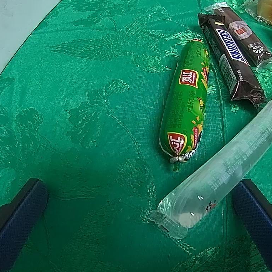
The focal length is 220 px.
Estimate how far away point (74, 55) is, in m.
0.18
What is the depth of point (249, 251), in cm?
9.0
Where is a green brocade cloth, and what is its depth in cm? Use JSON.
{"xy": [100, 73], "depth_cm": 16.5}
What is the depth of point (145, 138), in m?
0.13
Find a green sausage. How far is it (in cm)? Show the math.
Location: (186, 98)
Endpoints: (166, 97), (205, 104)
Size in pixels = sqrt((205 - 166)**2 + (104 - 97)**2) = 40 px
Physical size ~ 2.4 cm
Depth = focal length * physical size / size in pixels = 220 * 2.4 / 40 = 13.2 cm
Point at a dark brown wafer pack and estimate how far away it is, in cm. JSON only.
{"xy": [243, 30], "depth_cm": 18.2}
